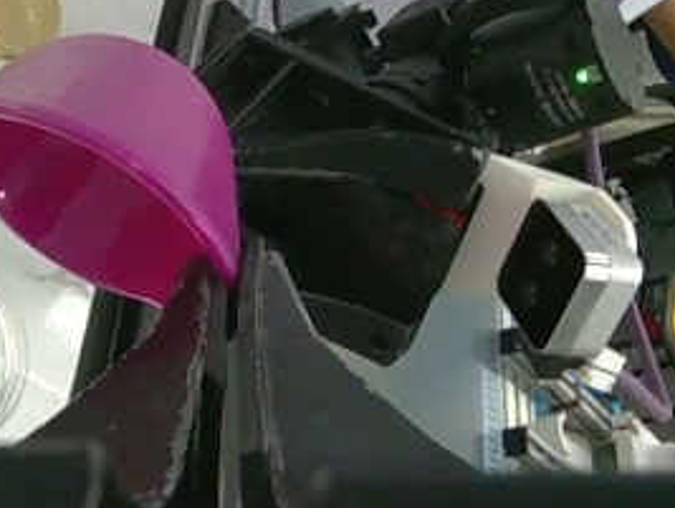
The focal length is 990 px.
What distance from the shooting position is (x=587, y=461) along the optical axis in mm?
1149

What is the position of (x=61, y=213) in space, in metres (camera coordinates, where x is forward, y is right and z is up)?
(0.169, -0.048, 0.007)

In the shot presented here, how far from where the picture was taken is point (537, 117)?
0.41m

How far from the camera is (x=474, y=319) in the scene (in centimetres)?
105.5

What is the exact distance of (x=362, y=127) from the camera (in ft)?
1.12

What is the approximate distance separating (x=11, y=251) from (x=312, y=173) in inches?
11.39

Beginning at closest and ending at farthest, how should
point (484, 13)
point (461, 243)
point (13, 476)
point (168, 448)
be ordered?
point (13, 476), point (168, 448), point (461, 243), point (484, 13)

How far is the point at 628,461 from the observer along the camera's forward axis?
1169mm

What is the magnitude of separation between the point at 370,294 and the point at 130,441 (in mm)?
288

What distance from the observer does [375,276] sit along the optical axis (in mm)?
365

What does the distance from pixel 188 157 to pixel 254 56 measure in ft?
0.72

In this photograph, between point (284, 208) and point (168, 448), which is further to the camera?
point (284, 208)

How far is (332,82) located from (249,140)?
38 mm

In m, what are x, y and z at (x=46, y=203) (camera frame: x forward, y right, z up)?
(0.168, -0.050, 0.009)

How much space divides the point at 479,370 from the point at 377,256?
69.2 centimetres

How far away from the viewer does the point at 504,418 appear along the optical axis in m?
1.06

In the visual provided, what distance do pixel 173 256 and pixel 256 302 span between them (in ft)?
0.17

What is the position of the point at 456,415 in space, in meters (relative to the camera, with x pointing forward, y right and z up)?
(0.968, 0.109, -0.150)

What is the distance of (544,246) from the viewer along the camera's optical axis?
1.145 ft

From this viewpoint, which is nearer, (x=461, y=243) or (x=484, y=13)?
(x=461, y=243)

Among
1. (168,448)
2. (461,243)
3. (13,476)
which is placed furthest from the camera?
(461,243)

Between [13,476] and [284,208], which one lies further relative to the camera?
[284,208]

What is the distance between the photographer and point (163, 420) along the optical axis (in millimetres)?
85
